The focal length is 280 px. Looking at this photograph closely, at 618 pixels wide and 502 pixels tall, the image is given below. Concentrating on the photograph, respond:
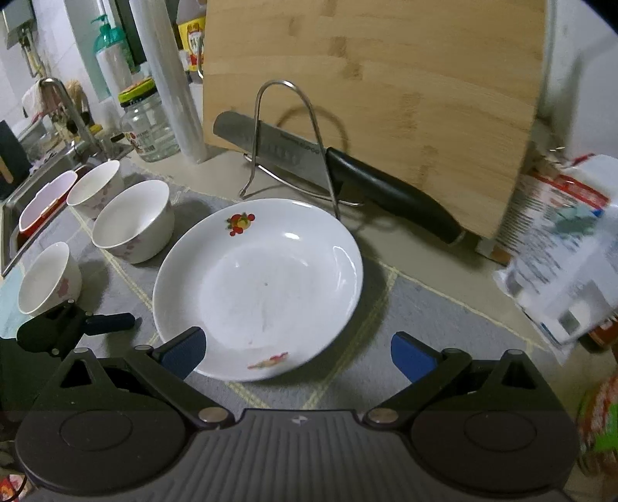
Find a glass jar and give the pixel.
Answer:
(149,124)

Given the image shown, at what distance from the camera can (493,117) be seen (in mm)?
151

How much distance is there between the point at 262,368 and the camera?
18.4 cm

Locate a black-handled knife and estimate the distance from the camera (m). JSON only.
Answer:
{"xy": [348, 178], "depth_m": 0.228}

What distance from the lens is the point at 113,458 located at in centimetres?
3.4

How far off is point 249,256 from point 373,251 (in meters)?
0.119

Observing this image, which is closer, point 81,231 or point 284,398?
point 284,398

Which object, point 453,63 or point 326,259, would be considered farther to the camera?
point 326,259

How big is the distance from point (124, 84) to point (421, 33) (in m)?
0.532

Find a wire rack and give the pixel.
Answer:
[316,128]

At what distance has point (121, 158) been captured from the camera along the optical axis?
514mm

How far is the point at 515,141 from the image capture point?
0.486 ft

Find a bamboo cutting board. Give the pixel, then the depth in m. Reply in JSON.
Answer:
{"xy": [371, 97], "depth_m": 0.200}

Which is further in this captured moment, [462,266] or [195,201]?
[195,201]

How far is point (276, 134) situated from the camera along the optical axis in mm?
258

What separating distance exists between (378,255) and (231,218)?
0.149 meters

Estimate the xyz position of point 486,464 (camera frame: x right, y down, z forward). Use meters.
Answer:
(0.035, 0.038, 0.035)

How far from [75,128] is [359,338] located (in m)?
1.151

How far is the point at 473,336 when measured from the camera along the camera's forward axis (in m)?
0.197

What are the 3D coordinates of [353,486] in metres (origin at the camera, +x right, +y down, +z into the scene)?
(0.008, 0.035, 0.034)

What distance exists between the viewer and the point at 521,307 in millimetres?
201

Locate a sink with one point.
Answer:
[35,182]
